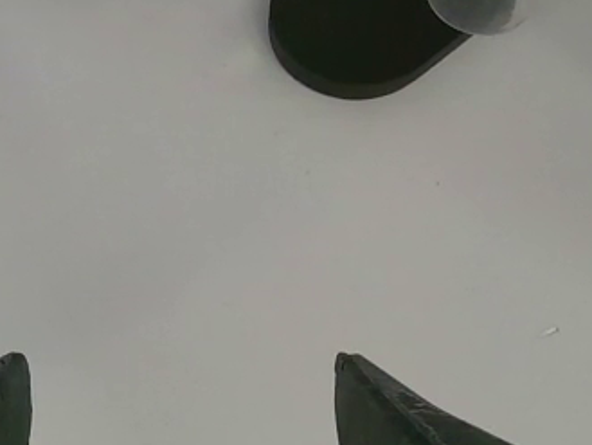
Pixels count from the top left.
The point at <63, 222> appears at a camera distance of 441 millimetres.
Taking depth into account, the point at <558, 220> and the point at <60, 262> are 317 millimetres apart.
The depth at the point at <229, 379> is 409 millimetres.
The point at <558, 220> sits 471 millimetres from the camera.
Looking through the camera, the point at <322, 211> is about 460 millimetres away.
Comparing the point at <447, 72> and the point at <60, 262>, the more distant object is the point at <447, 72>.
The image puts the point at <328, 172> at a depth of 473 millimetres.
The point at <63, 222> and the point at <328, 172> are 176 millimetres apart.
